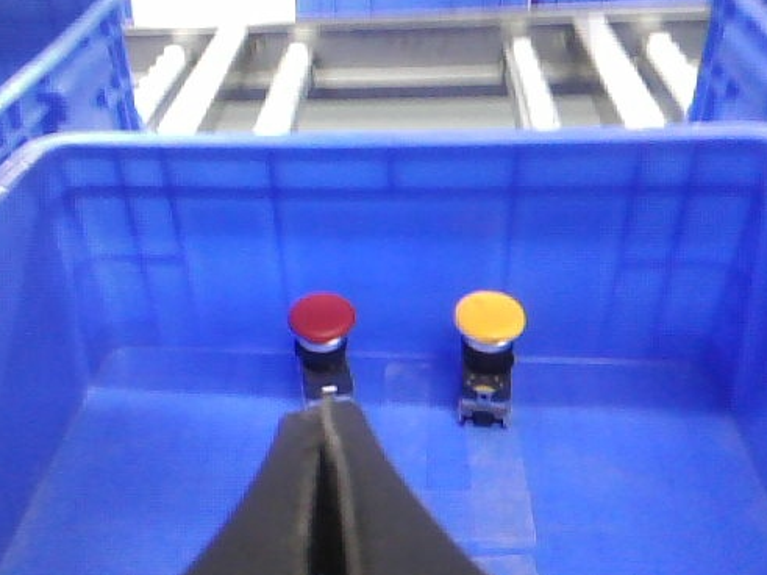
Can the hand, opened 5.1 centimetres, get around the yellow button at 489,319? yes
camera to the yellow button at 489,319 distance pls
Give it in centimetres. roughly 38.8 centimetres
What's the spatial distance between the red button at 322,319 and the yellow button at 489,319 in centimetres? roughly 8.5 centimetres
